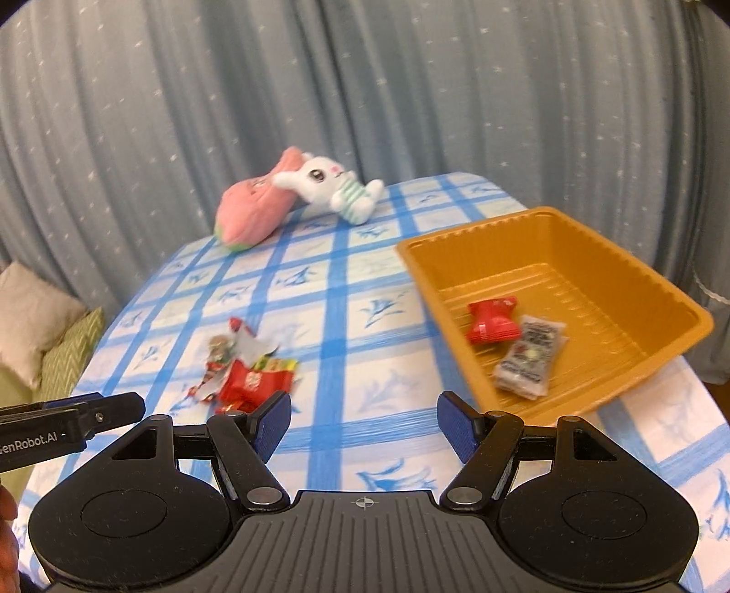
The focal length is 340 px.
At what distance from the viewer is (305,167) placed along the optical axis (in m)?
0.56

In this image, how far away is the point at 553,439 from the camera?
0.08m

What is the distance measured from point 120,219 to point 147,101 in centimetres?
37.1

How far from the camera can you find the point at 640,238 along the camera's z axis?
82.9 cm

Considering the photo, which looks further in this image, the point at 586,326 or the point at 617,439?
the point at 586,326

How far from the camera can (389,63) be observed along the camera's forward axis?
2.067 ft

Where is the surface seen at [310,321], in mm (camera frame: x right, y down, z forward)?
(-63, 6, 408)

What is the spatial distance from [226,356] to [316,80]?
2.137 ft

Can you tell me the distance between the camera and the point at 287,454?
0.26 metres

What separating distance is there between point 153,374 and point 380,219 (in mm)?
461

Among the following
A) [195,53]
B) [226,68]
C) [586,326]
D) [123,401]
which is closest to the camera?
[123,401]

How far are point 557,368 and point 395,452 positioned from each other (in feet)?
0.51

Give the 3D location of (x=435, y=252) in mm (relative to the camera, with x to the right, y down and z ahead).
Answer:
(81, -71, 376)

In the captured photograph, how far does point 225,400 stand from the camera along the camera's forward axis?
300 mm

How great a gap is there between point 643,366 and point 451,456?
151mm

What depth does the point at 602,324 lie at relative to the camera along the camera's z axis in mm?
282

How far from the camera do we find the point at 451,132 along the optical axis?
2.498ft

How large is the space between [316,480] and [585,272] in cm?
33.6

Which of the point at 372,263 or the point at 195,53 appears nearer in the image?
the point at 372,263

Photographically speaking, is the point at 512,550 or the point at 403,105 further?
the point at 403,105

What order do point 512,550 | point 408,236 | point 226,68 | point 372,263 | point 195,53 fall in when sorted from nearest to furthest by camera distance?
point 512,550
point 372,263
point 408,236
point 195,53
point 226,68

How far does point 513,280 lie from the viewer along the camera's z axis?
37.5 centimetres

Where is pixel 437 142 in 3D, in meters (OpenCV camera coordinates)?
(0.190, -0.444, 0.782)
